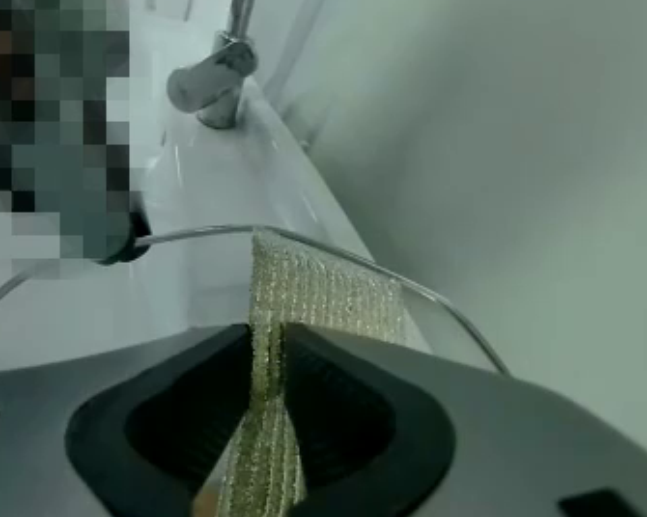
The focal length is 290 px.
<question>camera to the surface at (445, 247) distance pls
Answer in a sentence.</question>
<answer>The range from the camera to the surface at (445, 247) is 0.30 m.</answer>
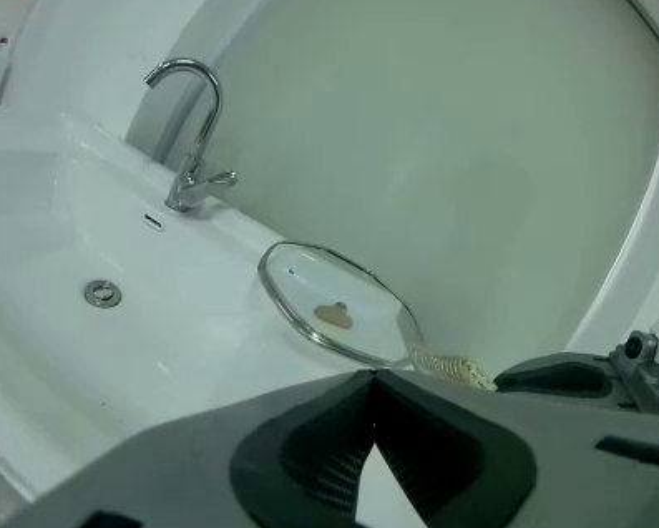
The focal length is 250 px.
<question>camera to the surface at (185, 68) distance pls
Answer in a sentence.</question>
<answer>The range from the camera to the surface at (185, 68) is 0.34 m.</answer>
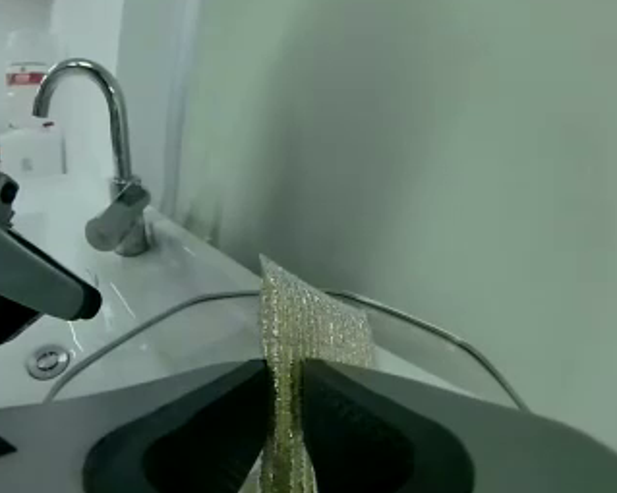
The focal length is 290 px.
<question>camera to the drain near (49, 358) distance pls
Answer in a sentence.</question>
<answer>The range from the camera to the drain near (49, 358) is 0.32 m.</answer>
